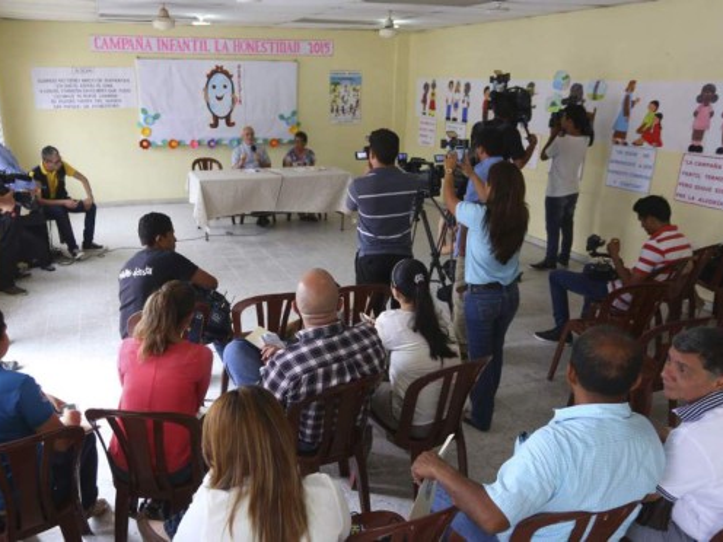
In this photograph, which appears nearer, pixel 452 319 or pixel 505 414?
pixel 505 414

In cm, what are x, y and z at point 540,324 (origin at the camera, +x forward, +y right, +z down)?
(417, 128, 38)

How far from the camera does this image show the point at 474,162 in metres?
3.79

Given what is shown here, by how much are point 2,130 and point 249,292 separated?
4.19m

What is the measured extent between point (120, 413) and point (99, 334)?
94.4 inches

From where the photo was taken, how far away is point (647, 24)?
16.0 ft

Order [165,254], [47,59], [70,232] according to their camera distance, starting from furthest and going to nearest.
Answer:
[47,59] → [70,232] → [165,254]

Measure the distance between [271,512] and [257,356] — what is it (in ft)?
3.93

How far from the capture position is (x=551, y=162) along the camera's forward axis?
5.43 metres

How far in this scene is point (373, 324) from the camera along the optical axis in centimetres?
237

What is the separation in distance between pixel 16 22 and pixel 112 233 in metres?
2.84

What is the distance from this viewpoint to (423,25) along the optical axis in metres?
7.23

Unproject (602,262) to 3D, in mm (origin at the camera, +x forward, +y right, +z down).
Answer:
(3695, 1523, -51)

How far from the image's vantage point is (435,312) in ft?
7.42

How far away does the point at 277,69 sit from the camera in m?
7.80

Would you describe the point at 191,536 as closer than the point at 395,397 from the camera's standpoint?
Yes

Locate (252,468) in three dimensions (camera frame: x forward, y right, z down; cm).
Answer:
(113, -22, 39)

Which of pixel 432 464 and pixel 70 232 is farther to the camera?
pixel 70 232

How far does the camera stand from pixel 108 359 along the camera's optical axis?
3451 millimetres

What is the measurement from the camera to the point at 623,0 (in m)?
4.78

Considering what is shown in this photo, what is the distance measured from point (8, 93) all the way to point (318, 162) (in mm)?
4054

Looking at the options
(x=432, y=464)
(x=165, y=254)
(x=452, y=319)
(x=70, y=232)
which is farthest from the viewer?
(x=70, y=232)

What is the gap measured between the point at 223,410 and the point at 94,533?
4.57 ft
